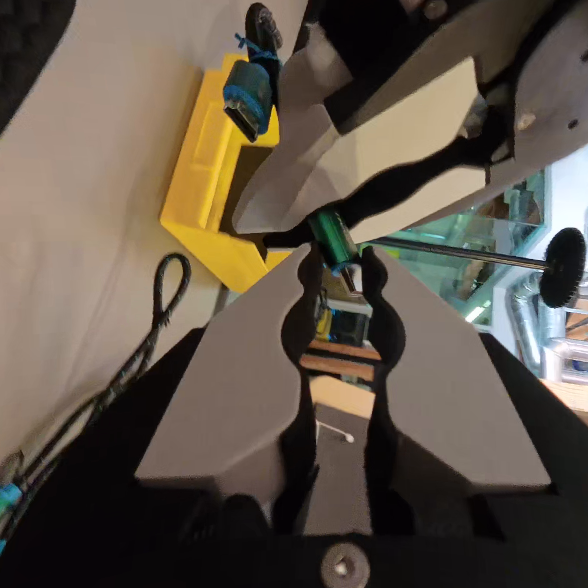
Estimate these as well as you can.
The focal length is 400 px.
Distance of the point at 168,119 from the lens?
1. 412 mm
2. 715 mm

1

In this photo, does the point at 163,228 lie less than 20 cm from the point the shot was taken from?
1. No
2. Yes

1

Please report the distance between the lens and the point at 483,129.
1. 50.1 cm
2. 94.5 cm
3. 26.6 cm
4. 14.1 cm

4

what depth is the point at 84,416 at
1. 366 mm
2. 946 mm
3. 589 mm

1

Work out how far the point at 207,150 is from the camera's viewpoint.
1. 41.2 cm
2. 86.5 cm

1

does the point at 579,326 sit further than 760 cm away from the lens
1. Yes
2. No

2

